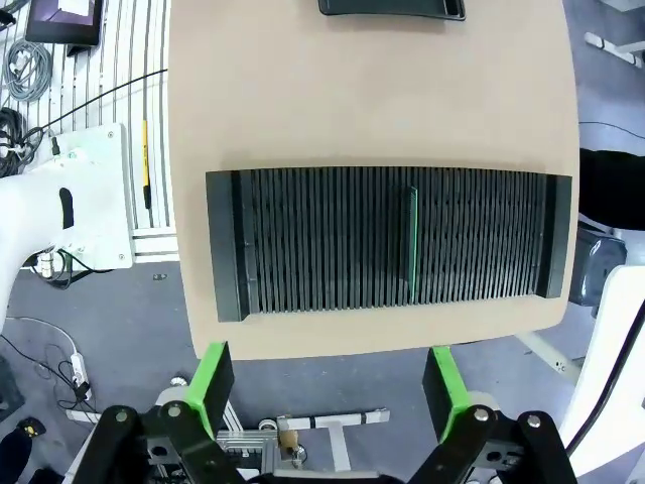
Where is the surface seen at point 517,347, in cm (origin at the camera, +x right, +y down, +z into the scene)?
(99.4, 48.8, 161.3)

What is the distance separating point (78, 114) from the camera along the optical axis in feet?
1.647

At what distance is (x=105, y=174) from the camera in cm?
51.6

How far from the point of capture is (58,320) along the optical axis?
135.2 centimetres

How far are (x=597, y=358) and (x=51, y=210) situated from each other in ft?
3.210

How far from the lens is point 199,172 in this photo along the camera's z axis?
423 mm

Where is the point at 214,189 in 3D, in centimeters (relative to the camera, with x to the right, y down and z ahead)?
(-12.1, -7.0, 38.4)

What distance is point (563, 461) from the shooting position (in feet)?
0.222

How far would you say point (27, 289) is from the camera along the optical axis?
1307mm

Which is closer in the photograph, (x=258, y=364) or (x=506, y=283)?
(x=506, y=283)

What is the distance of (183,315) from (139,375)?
1.357ft

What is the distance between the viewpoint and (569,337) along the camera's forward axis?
5.238 feet

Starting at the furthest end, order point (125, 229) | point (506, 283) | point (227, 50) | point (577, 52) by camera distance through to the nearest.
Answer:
1. point (577, 52)
2. point (125, 229)
3. point (506, 283)
4. point (227, 50)

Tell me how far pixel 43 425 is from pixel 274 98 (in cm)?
226.6

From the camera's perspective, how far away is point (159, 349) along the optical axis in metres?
1.423

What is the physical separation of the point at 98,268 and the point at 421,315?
54.6 centimetres

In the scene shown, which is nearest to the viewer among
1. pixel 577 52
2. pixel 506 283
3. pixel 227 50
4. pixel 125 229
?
pixel 227 50

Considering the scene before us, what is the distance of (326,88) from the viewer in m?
0.413

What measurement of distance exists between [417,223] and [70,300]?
1570 millimetres

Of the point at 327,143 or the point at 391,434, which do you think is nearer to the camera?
the point at 327,143

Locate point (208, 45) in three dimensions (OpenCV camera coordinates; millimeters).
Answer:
(-144, -259, 386)

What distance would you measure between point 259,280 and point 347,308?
0.381 ft

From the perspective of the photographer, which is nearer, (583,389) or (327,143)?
(327,143)
